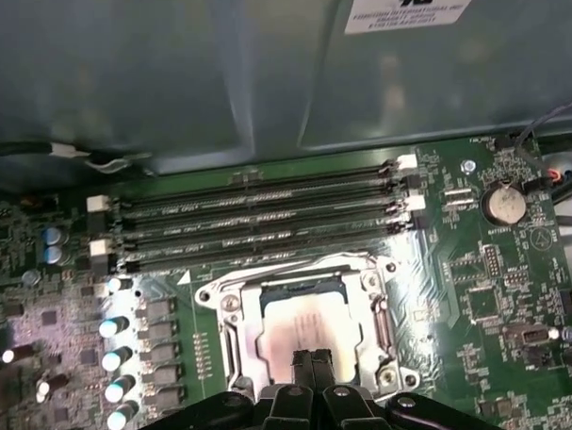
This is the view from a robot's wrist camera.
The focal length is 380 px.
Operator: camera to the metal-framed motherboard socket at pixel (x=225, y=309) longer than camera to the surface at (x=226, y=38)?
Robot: yes
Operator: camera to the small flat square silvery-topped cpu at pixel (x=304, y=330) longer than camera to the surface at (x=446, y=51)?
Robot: yes
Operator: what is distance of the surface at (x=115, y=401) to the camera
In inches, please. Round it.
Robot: The camera is 7 in from the surface at (x=115, y=401).
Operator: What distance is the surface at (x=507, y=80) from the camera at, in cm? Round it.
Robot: Roughly 14 cm from the viewpoint.
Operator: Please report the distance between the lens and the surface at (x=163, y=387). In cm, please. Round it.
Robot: Depth: 18 cm.
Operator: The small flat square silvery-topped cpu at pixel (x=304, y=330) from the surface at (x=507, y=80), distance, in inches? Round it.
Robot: I'd say 5 in.
